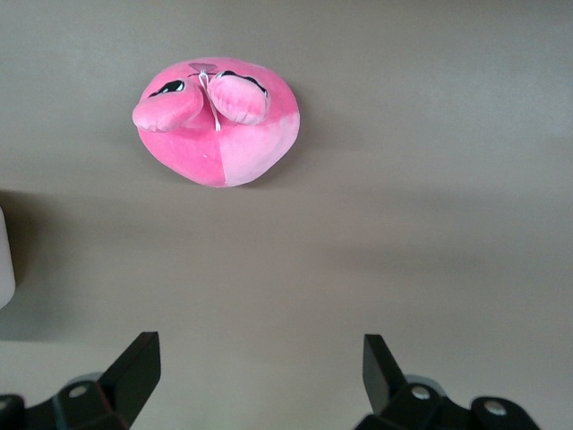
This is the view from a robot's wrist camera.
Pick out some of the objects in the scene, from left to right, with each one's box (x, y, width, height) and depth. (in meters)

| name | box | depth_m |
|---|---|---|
| white plastic object | [0, 208, 15, 101] | 0.513 |
| pink plush toy | [133, 57, 167, 130] | 0.327 |

